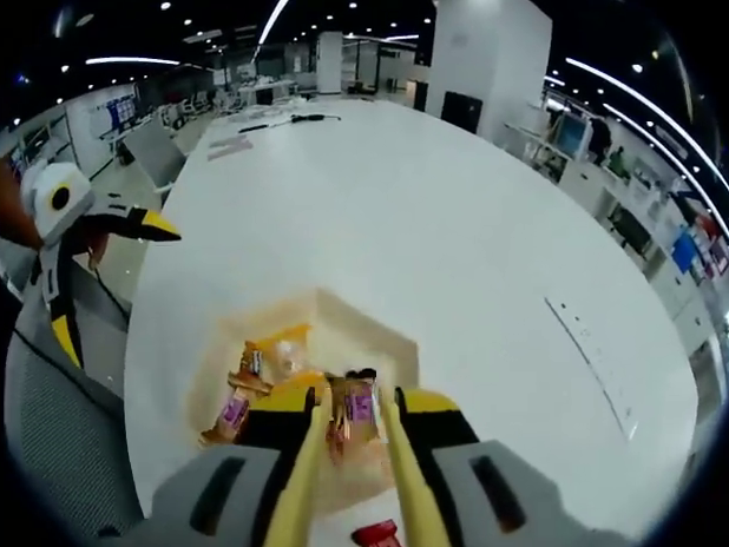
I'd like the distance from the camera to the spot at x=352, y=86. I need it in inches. 196.1 in
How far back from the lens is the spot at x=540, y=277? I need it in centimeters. 33.7 cm
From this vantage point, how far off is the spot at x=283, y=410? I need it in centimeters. 7.9 cm
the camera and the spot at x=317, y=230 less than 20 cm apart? no
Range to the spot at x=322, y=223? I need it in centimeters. 37.7 cm
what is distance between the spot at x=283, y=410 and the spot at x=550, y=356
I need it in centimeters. 31.8 cm
